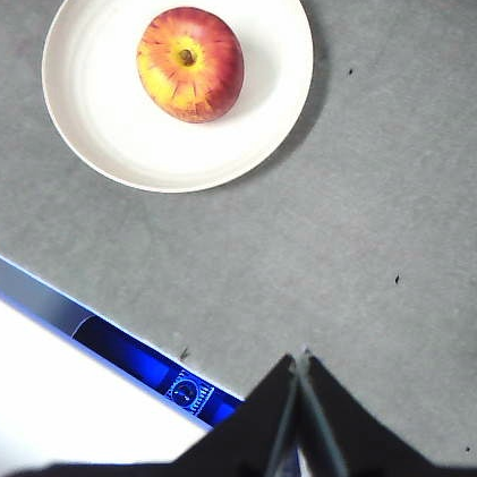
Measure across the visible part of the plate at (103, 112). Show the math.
Actual size ≈ 19.1 cm
Opposite edges: (44, 94), (306, 94)
Size in pixels = 306 − 44 = 262 px
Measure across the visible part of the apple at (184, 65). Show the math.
Actual size ≈ 6.9 cm
Opposite edges: (137, 65), (243, 65)
Size in pixels = 243 − 137 = 106 px
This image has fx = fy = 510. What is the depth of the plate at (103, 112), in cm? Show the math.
Distance from the camera = focal length × actual size ÷ size in pixels = 510 × 19.1 ÷ 262 = 37.2 cm
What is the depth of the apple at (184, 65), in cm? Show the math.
Distance from the camera = focal length × actual size ÷ size in pixels = 510 × 6.9 ÷ 106 = 33.2 cm
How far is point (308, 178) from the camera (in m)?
0.383
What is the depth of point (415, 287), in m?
0.367
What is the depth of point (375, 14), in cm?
40.1
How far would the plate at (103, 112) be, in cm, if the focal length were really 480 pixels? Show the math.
Distance from the camera = focal length × actual size ÷ size in pixels = 480 × 19.1 ÷ 262 = 35.0 cm
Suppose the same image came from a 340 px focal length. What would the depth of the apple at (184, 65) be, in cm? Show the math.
Distance from the camera = focal length × actual size ÷ size in pixels = 340 × 6.9 ÷ 106 = 22.1 cm
